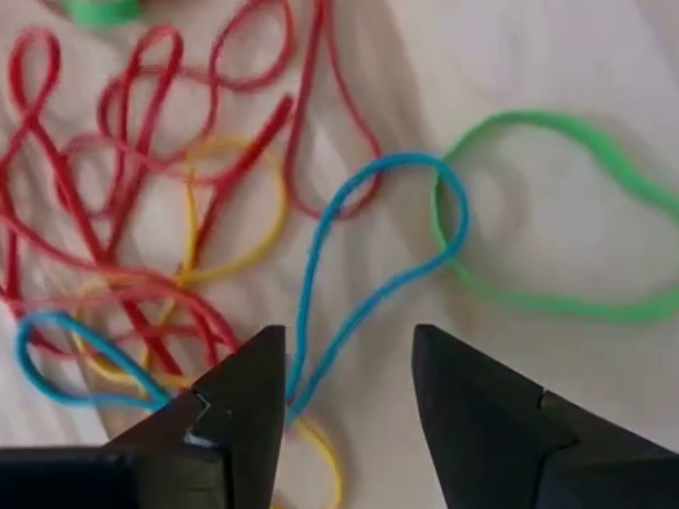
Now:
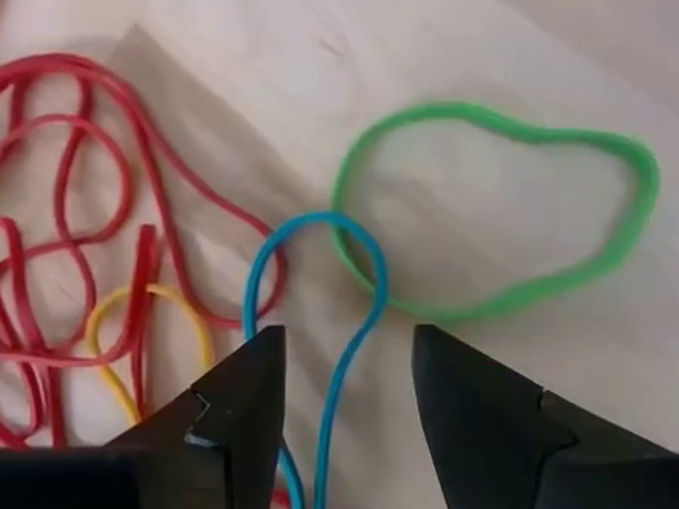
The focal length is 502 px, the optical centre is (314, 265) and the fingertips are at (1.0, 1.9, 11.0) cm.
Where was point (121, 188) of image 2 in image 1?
[277, 55]
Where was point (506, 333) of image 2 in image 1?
[541, 331]
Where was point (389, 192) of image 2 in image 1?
[494, 173]
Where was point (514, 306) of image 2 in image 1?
[556, 314]
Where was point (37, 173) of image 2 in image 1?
[215, 5]
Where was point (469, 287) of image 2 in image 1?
[525, 281]
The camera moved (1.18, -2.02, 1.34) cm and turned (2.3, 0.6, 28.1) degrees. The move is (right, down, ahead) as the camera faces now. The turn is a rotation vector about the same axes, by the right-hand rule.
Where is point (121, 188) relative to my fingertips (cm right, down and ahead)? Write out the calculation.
In image 1: (277, 55)
Lens distortion: small
With the camera's turn undone = (277, 55) rotated by (-2.3, -0.6, -28.1) degrees = (184, 120)
Shift in y = 120 - 188 = -68 px
Pixels from centre = 120 - 265 = -145 px
Depth = (focal length × move down - pixels from centre × move ahead) / shift = (502 × (-2.02) - (-145) × 1.34) / (-68) = (-1014.04 - (-194.3)) / (-68) = -819.74 / (-68) = 12.1 cm
Right of the camera = (x - centre x) × depth / focal length = (121 - 314) × 12.1 / 502 = -4.7 cm
Down from the camera = (y - centre y) × depth / focal length = (188 - 265) × 12.1 / 502 = -1.9 cm
Offset = (right, down, depth) - fingertips = (-4.7, -1.9, 12.1) - (1.0, 1.9, 11.0) = (-5.7, -3.8, 1.1) cm
Between the fingers? no
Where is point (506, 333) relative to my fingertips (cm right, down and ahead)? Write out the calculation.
In image 1: (541, 331)
Lens distortion: small
With the camera's turn undone = (541, 331) rotated by (-2.3, -0.6, -28.1) degrees = (544, 237)
Shift in y = 237 - 333 = -96 px
Pixels from centre = 237 - 265 = -28 px
Depth = (focal length × move down - pixels from centre × move ahead) / shift = (502 × (-2.02) - (-28) × 1.34) / (-96) = (-1014.04 - (-37.52)) / (-96) = -976.52 / (-96) = 10.2 cm
Right of the camera = (x - centre x) × depth / focal length = (506 - 314) × 10.2 / 502 = 3.9 cm
Down from the camera = (y - centre y) × depth / focal length = (333 - 265) × 10.2 / 502 = 1.4 cm
Offset = (right, down, depth) - fingertips = (3.9, 1.4, 10.2) - (1.0, 1.9, 11.0) = (2.9, -0.5, -0.8) cm
Between the fingers? maybe
